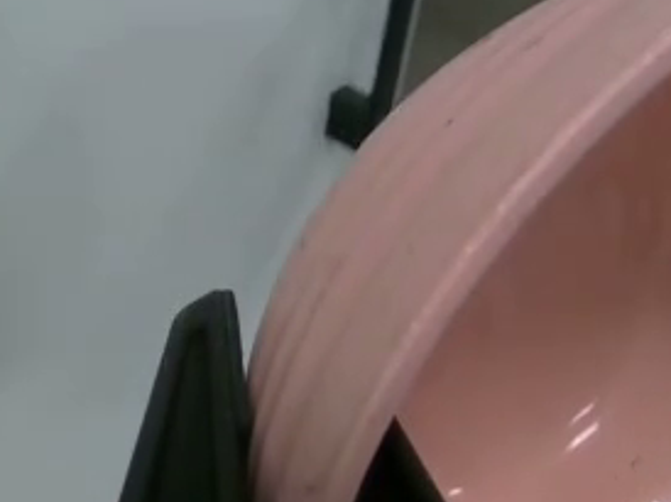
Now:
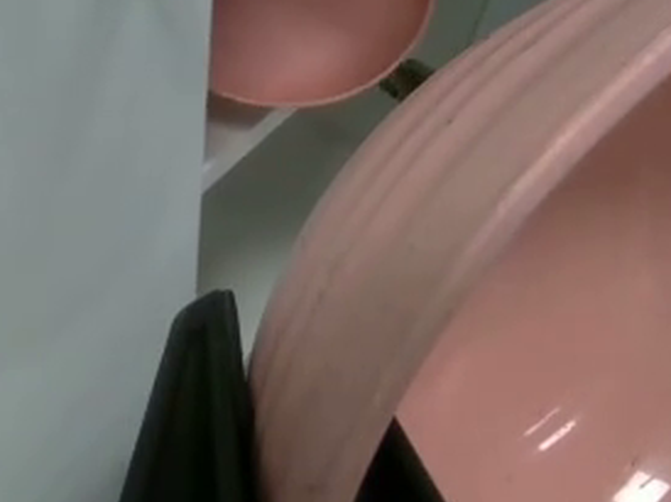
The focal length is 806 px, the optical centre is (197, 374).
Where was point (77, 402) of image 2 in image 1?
hidden
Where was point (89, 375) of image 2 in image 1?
hidden
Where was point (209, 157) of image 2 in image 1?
hidden
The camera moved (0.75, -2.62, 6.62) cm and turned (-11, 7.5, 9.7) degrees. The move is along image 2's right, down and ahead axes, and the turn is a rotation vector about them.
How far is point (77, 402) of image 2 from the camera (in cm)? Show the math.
Match in image 1: hidden, so can't triangulate
Depth: about 38.3 cm
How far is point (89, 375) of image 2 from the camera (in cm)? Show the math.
Match in image 1: hidden, so can't triangulate
Depth: about 37.9 cm
